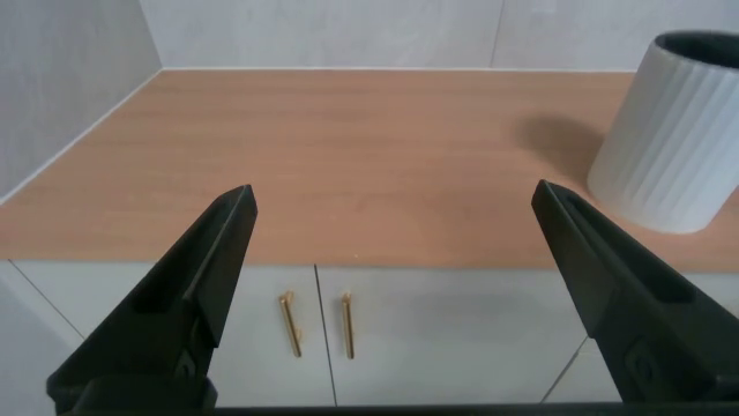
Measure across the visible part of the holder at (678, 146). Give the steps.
Real size ≈ 23.9 cm
Edge pixels: (641, 225), (732, 33)
Size in the image = √((732 − 641)² + (225 − 33)²) = 212 px
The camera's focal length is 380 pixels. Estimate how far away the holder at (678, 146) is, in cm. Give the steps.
Depth = focal length × real size / size in the image = 380 × 23.9 / 212 = 42.8 cm
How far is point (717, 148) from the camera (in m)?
0.388
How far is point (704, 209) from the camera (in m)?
0.439
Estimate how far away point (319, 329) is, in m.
0.573
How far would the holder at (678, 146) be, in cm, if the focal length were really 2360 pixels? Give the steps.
Depth = focal length × real size / size in the image = 2360 × 23.9 / 212 = 266.1 cm
